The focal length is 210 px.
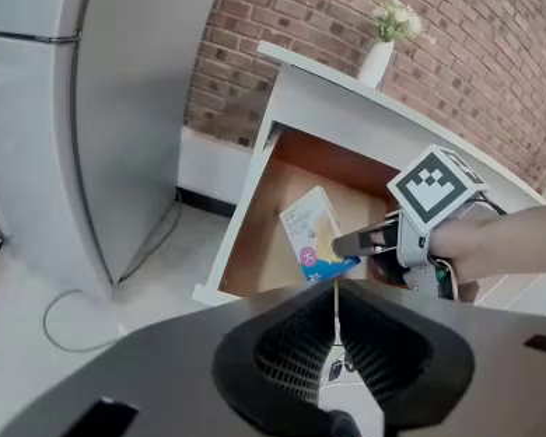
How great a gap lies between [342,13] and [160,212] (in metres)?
1.003

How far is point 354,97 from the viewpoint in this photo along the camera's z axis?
0.204 metres

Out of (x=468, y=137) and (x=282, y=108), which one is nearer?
(x=282, y=108)

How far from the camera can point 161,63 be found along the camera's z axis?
0.456 metres

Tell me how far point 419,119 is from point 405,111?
20mm

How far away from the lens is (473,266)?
0.149 metres

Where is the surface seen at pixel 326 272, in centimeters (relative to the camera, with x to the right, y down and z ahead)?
(7.3, 7.8, 29.3)

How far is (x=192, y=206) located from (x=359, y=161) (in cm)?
84.1

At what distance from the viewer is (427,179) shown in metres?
0.163

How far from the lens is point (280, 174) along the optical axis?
398mm

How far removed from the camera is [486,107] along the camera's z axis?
20.26 inches

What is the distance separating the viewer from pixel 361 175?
0.380 meters

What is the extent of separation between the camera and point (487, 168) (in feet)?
0.624

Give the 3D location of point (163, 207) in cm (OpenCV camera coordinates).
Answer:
(-45.6, -3.1, 88.1)

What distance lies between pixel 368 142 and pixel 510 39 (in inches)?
40.44

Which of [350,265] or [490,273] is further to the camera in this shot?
[350,265]

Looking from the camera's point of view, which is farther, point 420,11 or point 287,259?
point 420,11

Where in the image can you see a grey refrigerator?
(76, 55)

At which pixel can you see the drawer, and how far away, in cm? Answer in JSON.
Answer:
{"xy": [261, 237], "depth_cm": 34.2}
